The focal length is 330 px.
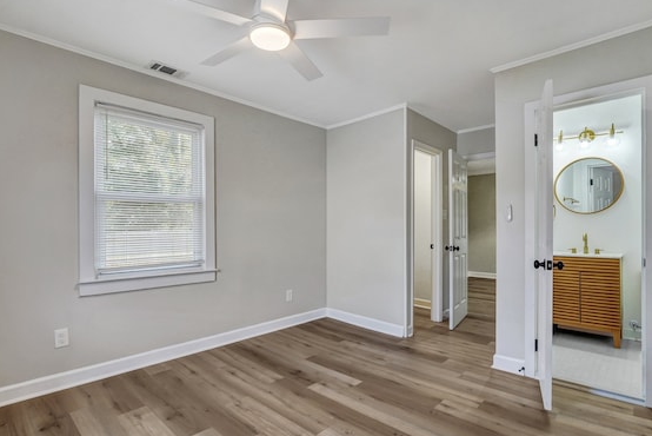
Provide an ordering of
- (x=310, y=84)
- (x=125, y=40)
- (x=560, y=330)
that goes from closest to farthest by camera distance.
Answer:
(x=125, y=40) < (x=310, y=84) < (x=560, y=330)

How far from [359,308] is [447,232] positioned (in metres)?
1.51

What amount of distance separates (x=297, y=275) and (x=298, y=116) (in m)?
1.95

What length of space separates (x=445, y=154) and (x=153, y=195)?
3.41 meters

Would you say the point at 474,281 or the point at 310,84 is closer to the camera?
the point at 310,84

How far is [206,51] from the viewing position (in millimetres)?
2593

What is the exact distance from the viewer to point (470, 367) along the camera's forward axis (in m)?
2.78

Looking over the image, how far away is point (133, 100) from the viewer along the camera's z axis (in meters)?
2.84

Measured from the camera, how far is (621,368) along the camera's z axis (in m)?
2.72

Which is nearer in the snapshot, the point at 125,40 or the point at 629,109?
the point at 125,40

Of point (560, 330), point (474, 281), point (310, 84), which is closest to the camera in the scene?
point (310, 84)

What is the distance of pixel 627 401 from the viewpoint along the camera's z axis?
2165 mm

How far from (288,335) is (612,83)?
3581mm

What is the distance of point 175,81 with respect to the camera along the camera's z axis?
3100 mm

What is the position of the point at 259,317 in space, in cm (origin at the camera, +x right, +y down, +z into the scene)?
(-74, 112, 368)

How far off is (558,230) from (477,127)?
165cm

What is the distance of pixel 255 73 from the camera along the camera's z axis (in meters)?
2.94

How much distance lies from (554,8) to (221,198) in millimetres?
3025

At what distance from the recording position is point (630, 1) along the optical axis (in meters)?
1.92

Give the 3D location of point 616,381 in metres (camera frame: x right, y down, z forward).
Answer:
(2.29, 1.29, 2.49)

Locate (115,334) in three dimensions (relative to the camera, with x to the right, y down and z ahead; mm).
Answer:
(-1708, 948, 2718)

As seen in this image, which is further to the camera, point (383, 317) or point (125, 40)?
point (383, 317)

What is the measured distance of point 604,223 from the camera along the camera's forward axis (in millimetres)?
3634
